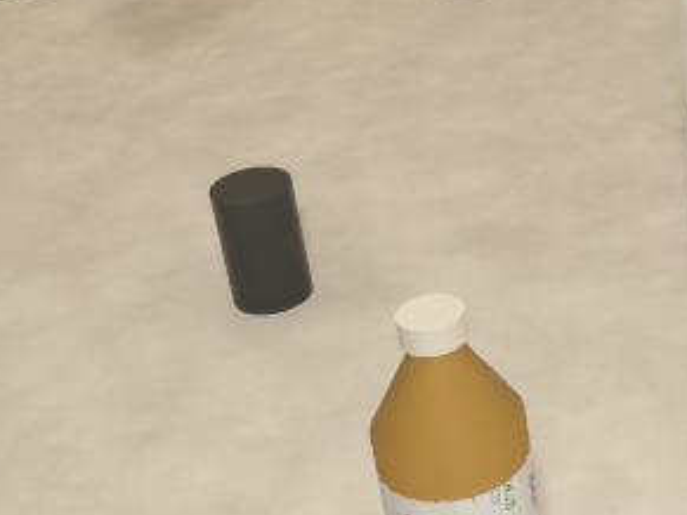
So how far is the surface at (440, 447) from the bottle located at (461, 509)?
(a) 3.1 centimeters
(b) 6.4 centimeters
a
Depth to the surface at (277, 494), please.
(a) 165.2 centimeters
(b) 98.7 centimeters
(c) 58.9 centimeters
b
Give me the range from the camera to the bottle located at (461, 509).
(a) 77.3 centimeters
(b) 148.2 centimeters
a
Distance from camera: which is greater, the surface at (225, 201) or the surface at (440, 447)?
(a) the surface at (440, 447)
(b) the surface at (225, 201)
b
Is the surface at (303, 256) in front of the surface at (308, 490), as seen from the camera?
(a) Yes
(b) No
b
